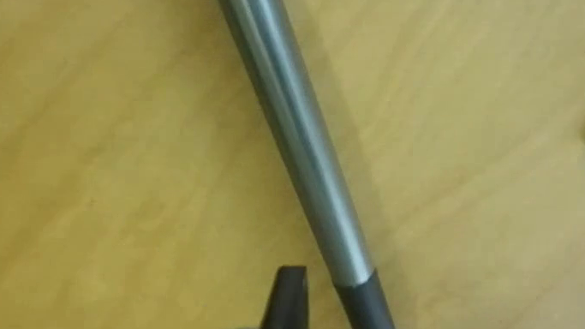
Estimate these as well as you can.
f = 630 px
deeper of the point at (277,64) and the point at (126,253) ... the point at (126,253)
the point at (11,47) distance to camera ... 24.2 cm
estimated depth of the point at (82,64) ... 24.6 cm
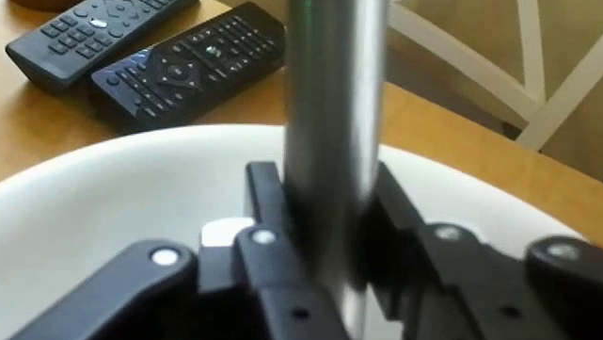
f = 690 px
deeper of the point at (293,254) and the point at (111,97) ... the point at (111,97)
the point at (388,174) distance to camera ... 16.1 cm
estimated depth of the point at (591,131) ... 123.2 cm
